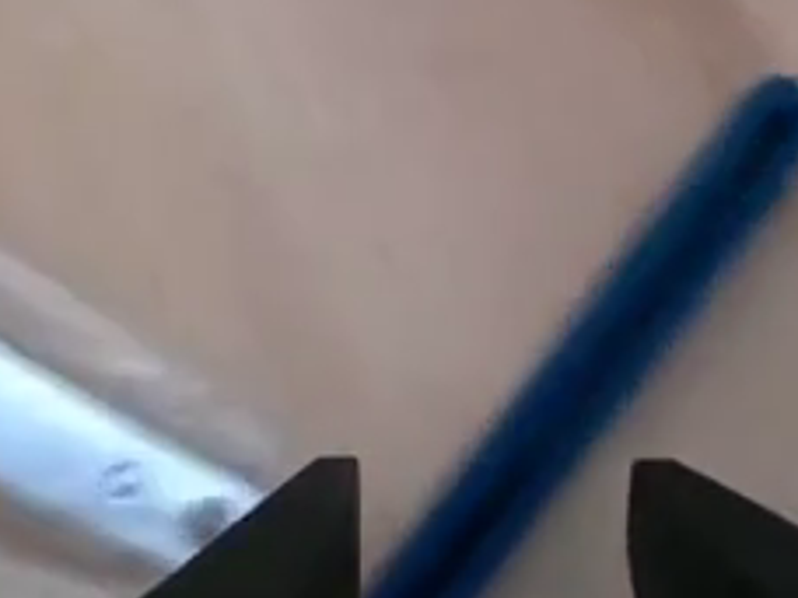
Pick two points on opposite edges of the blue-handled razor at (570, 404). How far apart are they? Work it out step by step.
Actual size ≈ 1.1 cm
Opposite edges: (530, 374), (608, 433)
Size in the image = √((608 - 530)² + (433 - 374)²) = 98 px
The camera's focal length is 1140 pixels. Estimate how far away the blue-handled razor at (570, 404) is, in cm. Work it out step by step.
Depth = focal length × actual size / size in the image = 1140 × 1.1 / 98 = 12.8 cm
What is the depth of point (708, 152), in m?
0.135
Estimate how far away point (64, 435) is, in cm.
12.8
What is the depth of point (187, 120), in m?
0.148
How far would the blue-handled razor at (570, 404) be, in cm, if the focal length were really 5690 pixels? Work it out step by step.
Depth = focal length × actual size / size in the image = 5690 × 1.1 / 98 = 63.9 cm
